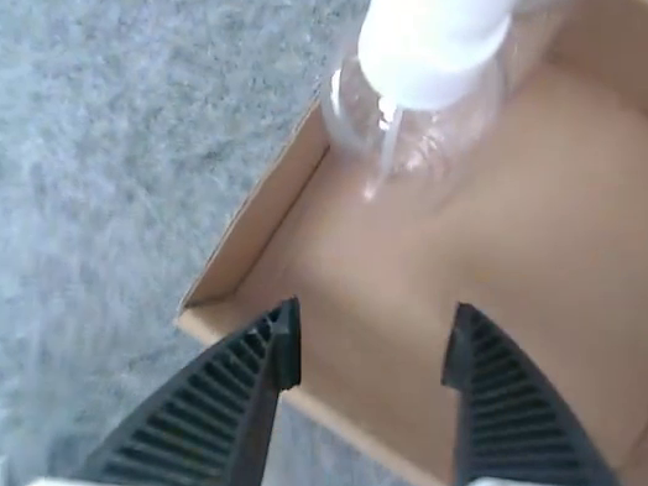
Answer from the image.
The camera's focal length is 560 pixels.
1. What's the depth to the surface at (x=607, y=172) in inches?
About 8.0 inches
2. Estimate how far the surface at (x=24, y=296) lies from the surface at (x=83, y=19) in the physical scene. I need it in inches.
About 4.4 inches
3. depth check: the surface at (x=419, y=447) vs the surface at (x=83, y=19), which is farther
The surface at (x=83, y=19)
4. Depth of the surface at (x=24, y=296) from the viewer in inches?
About 8.5 inches
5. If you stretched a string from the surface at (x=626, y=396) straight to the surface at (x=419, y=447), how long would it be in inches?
About 3.1 inches
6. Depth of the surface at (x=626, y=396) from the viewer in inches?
About 7.7 inches
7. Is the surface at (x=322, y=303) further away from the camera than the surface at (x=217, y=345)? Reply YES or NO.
YES
